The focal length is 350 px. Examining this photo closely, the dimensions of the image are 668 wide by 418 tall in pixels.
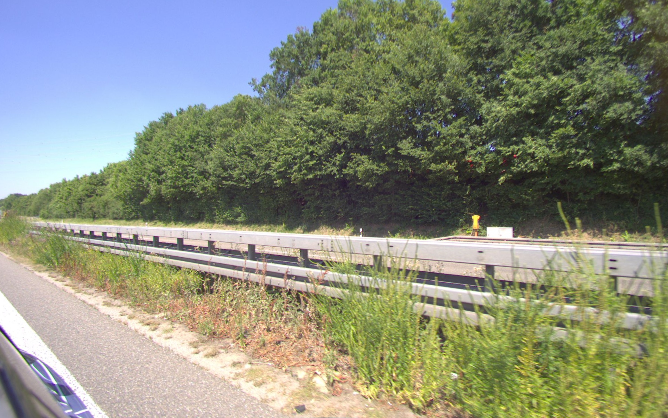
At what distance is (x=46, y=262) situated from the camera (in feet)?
32.9

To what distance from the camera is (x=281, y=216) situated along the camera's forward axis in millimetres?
39408

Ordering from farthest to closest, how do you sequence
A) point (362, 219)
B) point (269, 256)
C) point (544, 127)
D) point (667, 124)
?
point (362, 219)
point (544, 127)
point (667, 124)
point (269, 256)

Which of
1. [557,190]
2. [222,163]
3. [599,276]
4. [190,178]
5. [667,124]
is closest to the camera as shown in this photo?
[599,276]

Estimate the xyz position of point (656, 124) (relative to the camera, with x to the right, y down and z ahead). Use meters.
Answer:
(17.56, -4.34, 18.60)

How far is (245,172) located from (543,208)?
1125 inches

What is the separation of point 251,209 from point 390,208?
1876 centimetres

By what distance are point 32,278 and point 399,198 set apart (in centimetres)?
2456

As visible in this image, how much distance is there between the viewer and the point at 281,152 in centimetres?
3437

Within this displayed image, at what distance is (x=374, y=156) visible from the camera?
91.3 feet

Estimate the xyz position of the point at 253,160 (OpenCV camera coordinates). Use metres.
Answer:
(-7.99, -4.93, 36.86)

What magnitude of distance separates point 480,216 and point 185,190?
3882 cm

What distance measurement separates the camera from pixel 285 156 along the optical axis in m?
38.4

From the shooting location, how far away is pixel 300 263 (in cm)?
1175

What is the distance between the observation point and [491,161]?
75.8 ft

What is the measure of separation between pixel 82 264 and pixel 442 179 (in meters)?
25.5

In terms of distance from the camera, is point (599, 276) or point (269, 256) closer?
point (599, 276)

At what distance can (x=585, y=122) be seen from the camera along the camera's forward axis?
2043cm

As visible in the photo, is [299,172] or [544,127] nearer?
[544,127]

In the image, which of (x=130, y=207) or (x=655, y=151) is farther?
(x=130, y=207)

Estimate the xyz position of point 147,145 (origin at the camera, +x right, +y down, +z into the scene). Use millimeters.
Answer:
(-30914, -10329, 59224)

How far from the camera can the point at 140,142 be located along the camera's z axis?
65.0 m

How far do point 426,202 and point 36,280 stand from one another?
78.1ft
